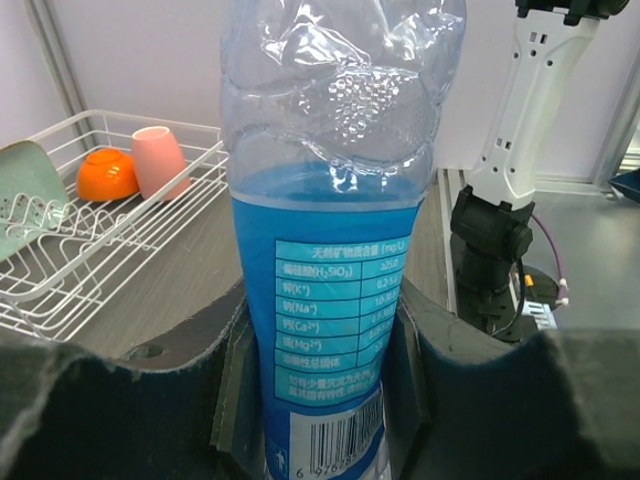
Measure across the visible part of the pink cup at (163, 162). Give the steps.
True span ≈ 7.8 cm
Edge pixels: (135, 168), (184, 158)
Span in the image = √((184 − 135)² + (168 − 158)²) = 50 px
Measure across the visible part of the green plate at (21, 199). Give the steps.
True span ≈ 15.1 cm
Edge pixels: (25, 140), (25, 245)
Span in the image = 245 − 140 = 105 px
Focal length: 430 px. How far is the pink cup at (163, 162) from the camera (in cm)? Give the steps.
Distance from the camera = focal length × true span ÷ span in the image = 430 × 7.8 ÷ 50 = 67.1 cm
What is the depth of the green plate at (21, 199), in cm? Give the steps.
Distance from the camera = focal length × true span ÷ span in the image = 430 × 15.1 ÷ 105 = 61.8 cm
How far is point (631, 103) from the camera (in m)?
0.703
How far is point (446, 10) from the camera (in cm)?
8.9
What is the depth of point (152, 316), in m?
0.541
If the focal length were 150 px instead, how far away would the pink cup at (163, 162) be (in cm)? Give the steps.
Distance from the camera = focal length × true span ÷ span in the image = 150 × 7.8 ÷ 50 = 23.4 cm
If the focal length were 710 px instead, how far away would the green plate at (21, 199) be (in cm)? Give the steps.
Distance from the camera = focal length × true span ÷ span in the image = 710 × 15.1 ÷ 105 = 102.1 cm
